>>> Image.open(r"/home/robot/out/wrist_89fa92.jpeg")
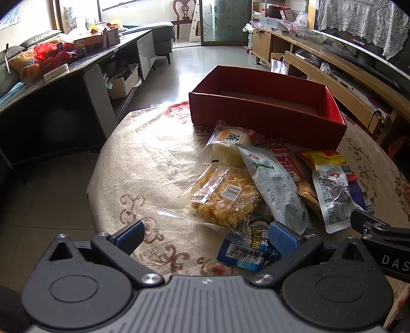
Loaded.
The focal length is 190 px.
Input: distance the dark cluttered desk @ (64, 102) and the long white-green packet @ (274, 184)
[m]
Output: roughly 0.563 m
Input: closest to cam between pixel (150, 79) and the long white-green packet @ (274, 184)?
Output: the long white-green packet @ (274, 184)
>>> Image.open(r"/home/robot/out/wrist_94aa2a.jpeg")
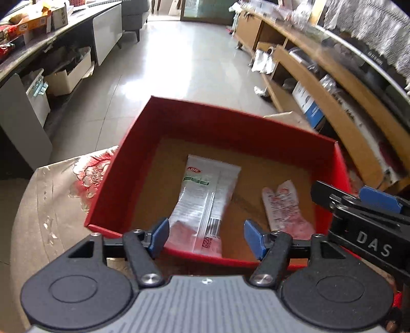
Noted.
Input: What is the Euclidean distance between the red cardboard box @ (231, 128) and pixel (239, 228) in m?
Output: roughly 0.127 m
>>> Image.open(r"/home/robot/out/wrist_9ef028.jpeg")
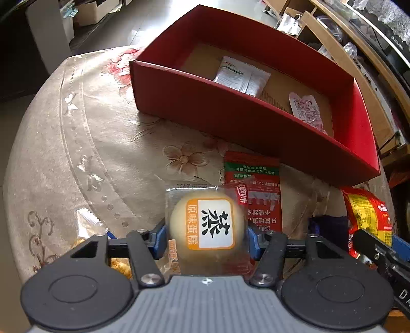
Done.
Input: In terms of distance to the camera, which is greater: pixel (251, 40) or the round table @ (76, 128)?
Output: pixel (251, 40)
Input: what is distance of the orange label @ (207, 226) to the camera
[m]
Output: roughly 0.115 m
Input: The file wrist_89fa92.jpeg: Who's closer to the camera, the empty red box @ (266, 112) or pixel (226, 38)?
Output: the empty red box @ (266, 112)
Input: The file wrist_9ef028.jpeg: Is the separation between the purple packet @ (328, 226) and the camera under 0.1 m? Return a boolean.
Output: false
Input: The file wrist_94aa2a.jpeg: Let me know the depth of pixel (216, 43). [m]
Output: roughly 1.284 m
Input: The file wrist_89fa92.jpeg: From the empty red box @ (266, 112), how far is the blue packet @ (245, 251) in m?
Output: roughly 0.204 m
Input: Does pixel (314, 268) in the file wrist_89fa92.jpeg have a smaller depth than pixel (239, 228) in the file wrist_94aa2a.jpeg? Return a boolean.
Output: true
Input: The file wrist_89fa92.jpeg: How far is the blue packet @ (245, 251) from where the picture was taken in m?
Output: roughly 0.186 m
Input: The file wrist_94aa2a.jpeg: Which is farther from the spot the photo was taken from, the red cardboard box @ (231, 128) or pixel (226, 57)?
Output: pixel (226, 57)
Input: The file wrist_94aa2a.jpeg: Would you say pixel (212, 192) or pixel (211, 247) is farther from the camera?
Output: pixel (212, 192)
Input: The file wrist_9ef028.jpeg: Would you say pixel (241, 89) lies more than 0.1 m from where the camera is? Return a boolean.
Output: true
